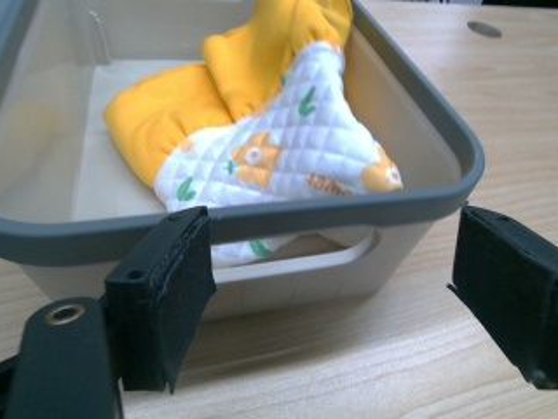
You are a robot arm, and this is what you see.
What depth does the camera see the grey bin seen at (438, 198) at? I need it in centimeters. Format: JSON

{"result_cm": 13.3}

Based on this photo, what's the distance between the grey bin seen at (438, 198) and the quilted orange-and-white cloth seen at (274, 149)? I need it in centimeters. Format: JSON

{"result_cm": 8.7}

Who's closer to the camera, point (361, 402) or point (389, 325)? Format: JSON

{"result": "point (361, 402)"}

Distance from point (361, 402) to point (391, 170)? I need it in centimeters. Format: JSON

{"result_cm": 10.6}

